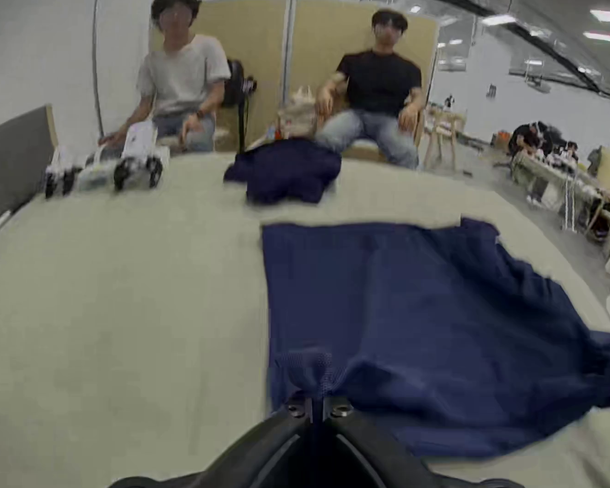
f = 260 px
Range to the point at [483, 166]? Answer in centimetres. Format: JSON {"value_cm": 359.4}
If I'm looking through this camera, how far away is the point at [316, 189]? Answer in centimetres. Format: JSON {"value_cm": 57.2}
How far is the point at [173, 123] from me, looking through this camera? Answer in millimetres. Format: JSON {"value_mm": 1139}
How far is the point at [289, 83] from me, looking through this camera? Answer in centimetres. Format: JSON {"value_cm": 162.0}
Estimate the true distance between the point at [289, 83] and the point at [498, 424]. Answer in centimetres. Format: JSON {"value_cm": 197.5}
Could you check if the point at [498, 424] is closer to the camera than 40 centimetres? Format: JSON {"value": true}
